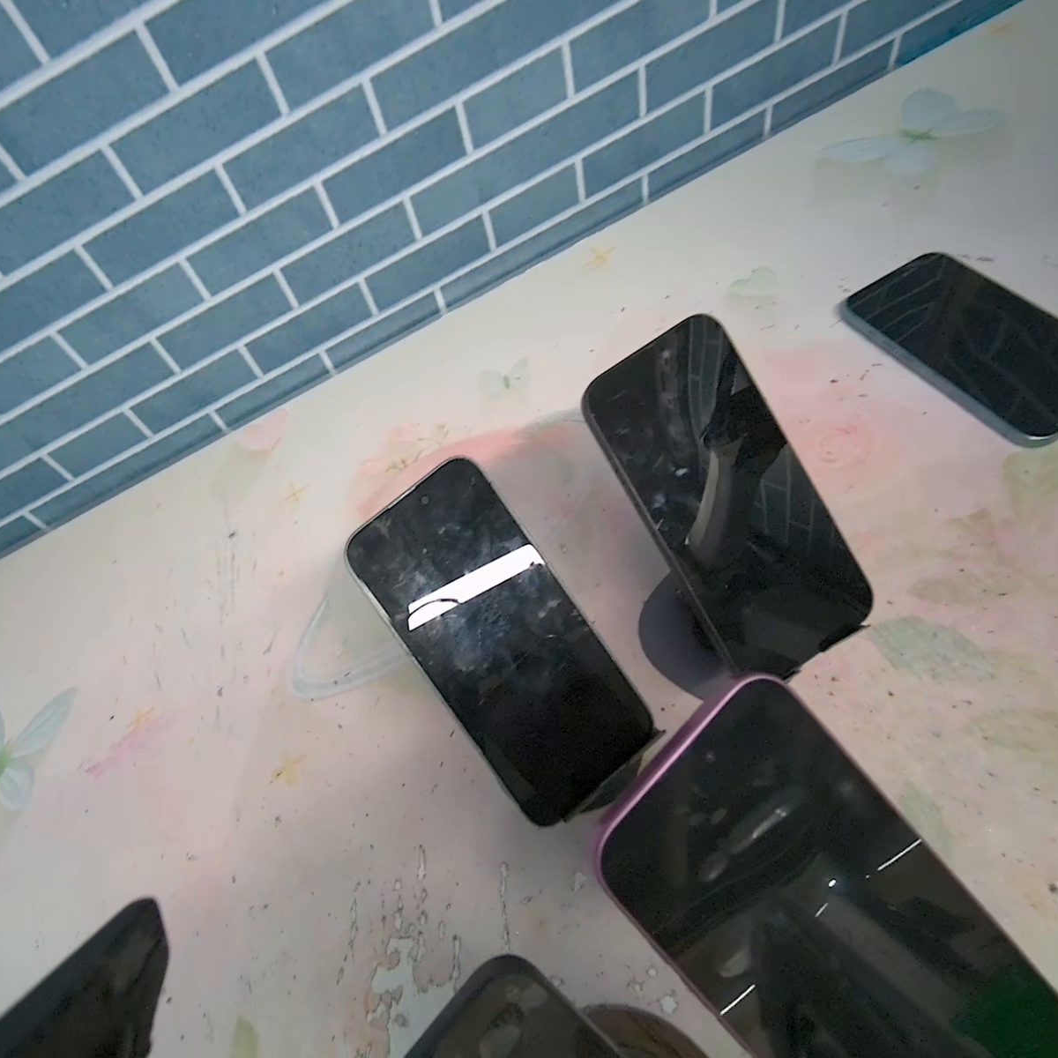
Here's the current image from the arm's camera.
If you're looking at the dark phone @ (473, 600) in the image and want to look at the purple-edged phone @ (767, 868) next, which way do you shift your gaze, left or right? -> right
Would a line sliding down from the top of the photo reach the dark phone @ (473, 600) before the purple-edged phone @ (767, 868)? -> yes
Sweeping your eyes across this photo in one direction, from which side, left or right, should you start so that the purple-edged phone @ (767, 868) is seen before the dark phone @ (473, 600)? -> right
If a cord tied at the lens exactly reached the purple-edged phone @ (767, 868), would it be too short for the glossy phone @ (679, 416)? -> yes
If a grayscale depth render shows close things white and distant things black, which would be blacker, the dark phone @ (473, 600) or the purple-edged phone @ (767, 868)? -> the dark phone
